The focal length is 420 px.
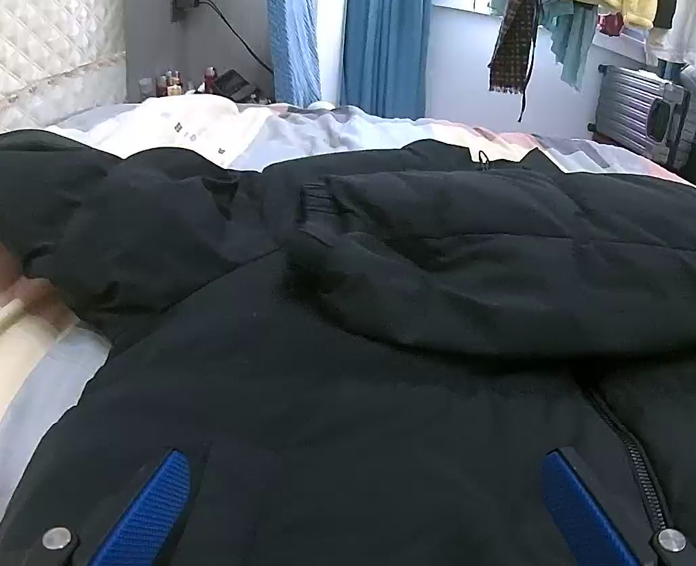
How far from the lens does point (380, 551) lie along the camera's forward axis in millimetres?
119

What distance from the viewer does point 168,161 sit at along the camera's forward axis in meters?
0.307

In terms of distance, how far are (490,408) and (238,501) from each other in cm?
11.9

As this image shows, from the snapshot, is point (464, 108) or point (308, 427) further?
point (464, 108)

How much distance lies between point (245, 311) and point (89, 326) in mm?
131

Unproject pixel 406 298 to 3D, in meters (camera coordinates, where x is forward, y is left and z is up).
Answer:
(0.223, -0.032, -0.008)

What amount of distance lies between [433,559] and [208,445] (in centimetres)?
10.0

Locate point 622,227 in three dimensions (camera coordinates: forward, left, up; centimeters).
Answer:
(23.8, -18.5, 4.3)

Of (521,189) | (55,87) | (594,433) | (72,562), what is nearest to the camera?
(72,562)

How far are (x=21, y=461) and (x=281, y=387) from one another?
0.157 metres

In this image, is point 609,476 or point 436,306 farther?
point 436,306

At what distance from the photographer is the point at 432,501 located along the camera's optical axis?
13.6cm

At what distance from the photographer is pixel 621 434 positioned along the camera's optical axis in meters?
0.168

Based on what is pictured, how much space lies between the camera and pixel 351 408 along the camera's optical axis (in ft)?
0.583

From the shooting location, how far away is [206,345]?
0.688 feet

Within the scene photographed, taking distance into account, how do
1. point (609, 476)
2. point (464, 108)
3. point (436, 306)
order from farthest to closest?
point (464, 108)
point (436, 306)
point (609, 476)

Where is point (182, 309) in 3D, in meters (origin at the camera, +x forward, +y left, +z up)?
(0.238, 0.100, -0.014)

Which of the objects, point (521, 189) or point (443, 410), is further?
point (521, 189)

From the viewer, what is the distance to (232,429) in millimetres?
166

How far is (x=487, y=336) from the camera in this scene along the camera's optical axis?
8.29 inches

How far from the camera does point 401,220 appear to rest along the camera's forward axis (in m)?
0.259

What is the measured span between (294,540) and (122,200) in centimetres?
23.8

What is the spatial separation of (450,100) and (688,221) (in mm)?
1986
